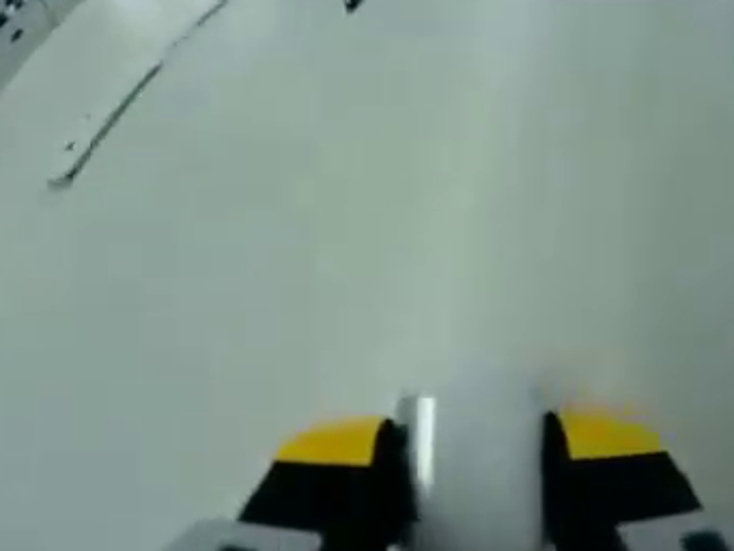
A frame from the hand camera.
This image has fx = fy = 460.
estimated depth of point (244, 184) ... 21.3 cm
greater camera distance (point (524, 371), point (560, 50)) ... point (560, 50)
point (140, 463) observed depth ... 15.9 cm
